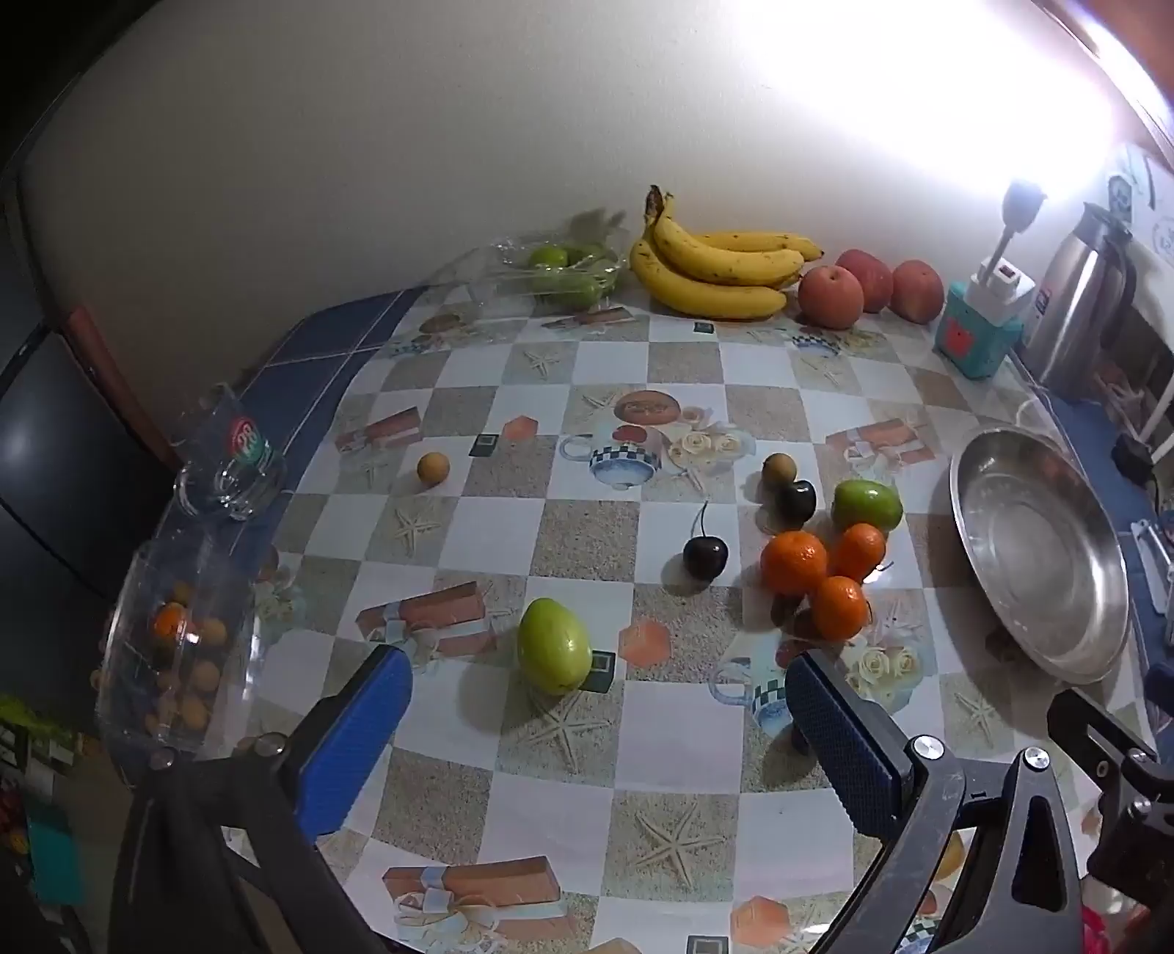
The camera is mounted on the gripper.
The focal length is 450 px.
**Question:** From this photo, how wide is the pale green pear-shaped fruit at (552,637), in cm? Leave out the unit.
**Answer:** 4.4

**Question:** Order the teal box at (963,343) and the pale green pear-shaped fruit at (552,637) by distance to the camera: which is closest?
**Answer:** pale green pear-shaped fruit

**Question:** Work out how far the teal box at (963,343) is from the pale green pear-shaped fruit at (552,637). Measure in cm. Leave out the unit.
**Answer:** 50.7

